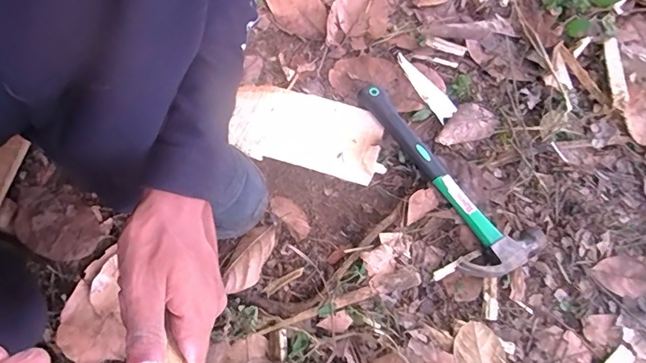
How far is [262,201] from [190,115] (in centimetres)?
19.1

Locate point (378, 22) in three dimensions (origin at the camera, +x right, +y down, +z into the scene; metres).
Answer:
(0.077, -0.219, 0.627)

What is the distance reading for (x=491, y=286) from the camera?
47.3 centimetres

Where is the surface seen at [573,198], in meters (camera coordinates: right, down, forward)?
(0.281, 0.019, 0.510)

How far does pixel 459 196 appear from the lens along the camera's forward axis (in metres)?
0.499

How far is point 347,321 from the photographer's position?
0.454 metres

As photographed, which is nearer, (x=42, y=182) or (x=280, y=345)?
(x=280, y=345)

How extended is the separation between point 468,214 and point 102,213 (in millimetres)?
394

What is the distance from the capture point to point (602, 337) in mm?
453

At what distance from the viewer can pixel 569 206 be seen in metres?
0.507

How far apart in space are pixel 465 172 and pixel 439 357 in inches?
8.20

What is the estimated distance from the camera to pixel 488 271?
1.522ft

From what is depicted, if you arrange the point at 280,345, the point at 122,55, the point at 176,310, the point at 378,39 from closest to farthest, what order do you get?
the point at 122,55
the point at 176,310
the point at 280,345
the point at 378,39

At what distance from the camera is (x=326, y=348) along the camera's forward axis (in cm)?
44.5

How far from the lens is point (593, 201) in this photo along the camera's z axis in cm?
50.8

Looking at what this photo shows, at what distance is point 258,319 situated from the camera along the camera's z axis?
44.5cm

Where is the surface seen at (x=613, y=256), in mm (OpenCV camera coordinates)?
(309, 80, 485)

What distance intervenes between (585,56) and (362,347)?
480 mm

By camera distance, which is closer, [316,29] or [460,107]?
[460,107]

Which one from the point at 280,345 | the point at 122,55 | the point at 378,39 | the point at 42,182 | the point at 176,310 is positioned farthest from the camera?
the point at 378,39

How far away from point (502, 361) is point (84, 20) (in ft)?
1.436

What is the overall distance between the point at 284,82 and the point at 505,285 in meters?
0.351
